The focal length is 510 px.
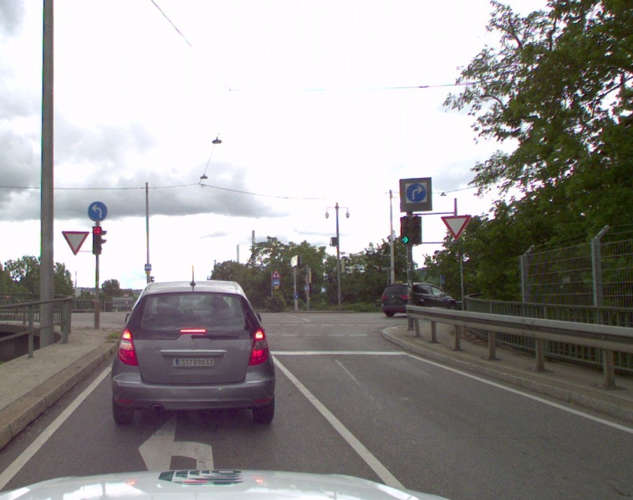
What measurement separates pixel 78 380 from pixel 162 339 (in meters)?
2.98

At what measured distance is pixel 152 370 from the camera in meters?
4.85

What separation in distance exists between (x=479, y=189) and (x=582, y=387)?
15.6 metres

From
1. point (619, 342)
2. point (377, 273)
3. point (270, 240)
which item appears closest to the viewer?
point (619, 342)

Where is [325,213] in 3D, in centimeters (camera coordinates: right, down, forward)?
(21, -204, 3052)

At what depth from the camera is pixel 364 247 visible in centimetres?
5338

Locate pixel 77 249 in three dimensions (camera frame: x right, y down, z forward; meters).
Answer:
(-7.13, -0.03, 13.97)

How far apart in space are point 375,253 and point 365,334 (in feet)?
121

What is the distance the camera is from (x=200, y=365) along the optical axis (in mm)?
5117

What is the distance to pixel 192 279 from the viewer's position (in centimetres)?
613

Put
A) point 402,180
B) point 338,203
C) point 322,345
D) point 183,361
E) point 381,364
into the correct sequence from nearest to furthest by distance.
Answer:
point 183,361 < point 381,364 < point 322,345 < point 402,180 < point 338,203

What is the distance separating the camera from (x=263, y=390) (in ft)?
16.8

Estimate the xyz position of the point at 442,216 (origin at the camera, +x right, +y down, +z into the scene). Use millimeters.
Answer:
(3539, -942, 16761)

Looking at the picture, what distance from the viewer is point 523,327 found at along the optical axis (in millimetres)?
9269

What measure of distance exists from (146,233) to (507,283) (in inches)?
1372

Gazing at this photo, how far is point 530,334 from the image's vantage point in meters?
9.00

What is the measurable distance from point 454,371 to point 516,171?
1243 centimetres

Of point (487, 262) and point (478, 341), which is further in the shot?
point (487, 262)

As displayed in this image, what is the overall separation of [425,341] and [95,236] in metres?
9.47

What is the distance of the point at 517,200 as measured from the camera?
65.8ft

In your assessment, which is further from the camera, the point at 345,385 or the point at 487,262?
the point at 487,262

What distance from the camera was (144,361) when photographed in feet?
15.9
